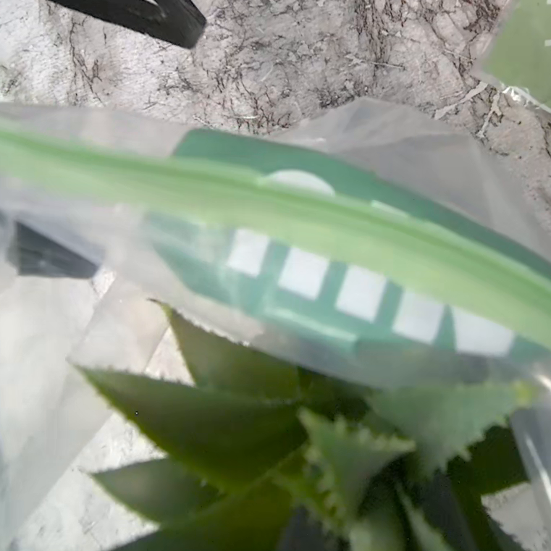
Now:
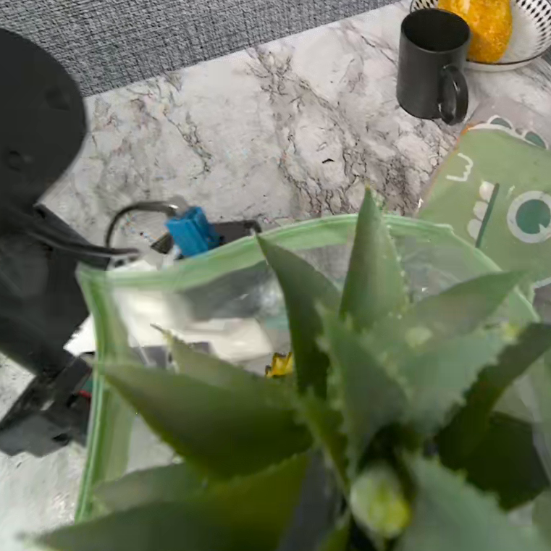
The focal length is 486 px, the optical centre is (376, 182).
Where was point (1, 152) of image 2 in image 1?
moved
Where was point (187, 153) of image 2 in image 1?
out of view
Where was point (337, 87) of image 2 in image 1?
out of view
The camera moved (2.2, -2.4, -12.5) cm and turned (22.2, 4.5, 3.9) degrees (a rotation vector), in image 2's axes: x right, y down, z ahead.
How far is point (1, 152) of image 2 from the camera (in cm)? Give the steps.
In image 1: it moved, so can't triangulate
Depth by eye ≈ 16.8 cm
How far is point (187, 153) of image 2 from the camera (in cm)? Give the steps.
In image 1: out of view, so can't triangulate
Depth by eye ≈ 58.1 cm
